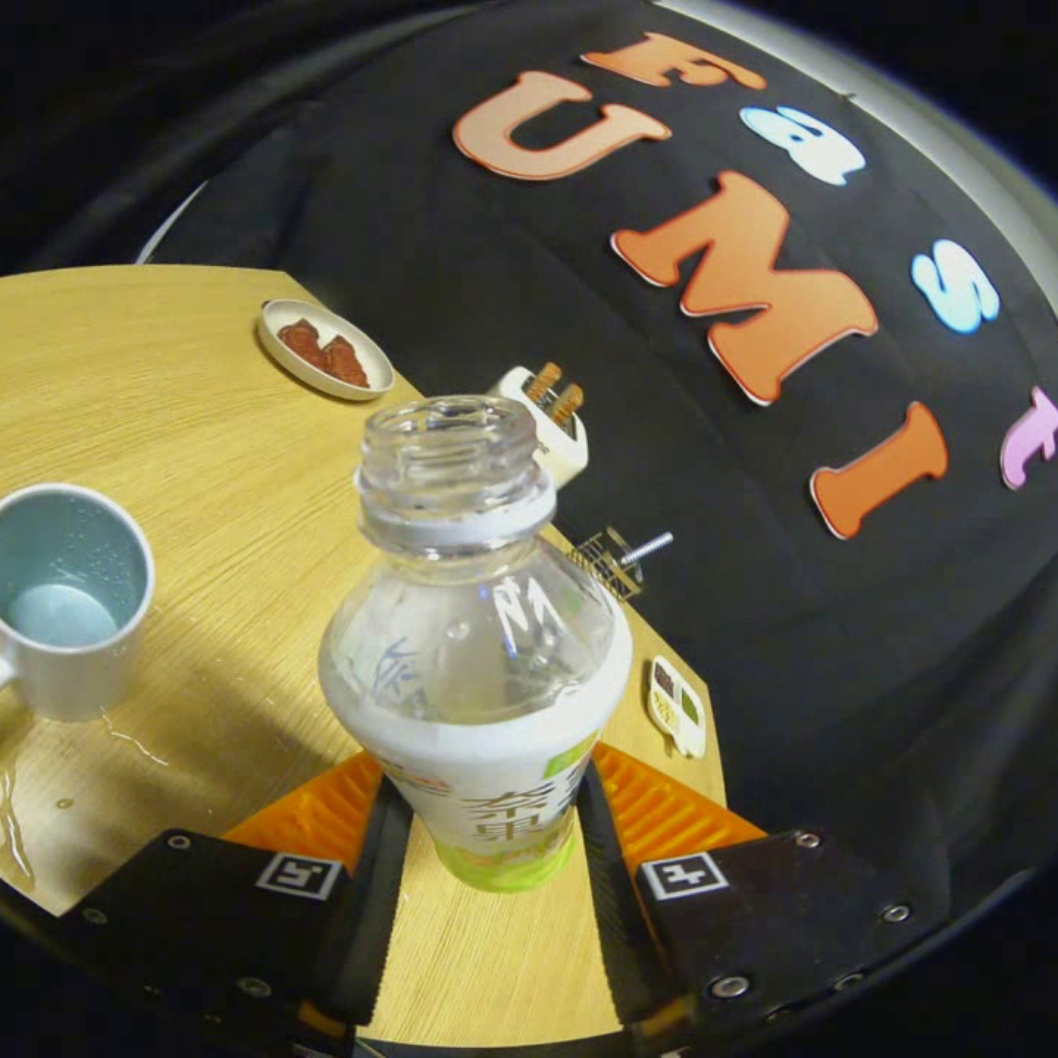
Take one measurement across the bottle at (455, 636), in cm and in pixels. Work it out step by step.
Physical span ≈ 6.0 cm
Opposite edges: (335, 612), (629, 672)
Apparent span = √((629 - 335)² + (672 - 612)²) = 300 px
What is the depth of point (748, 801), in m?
0.846
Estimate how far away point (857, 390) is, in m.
0.531
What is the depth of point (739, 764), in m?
0.884
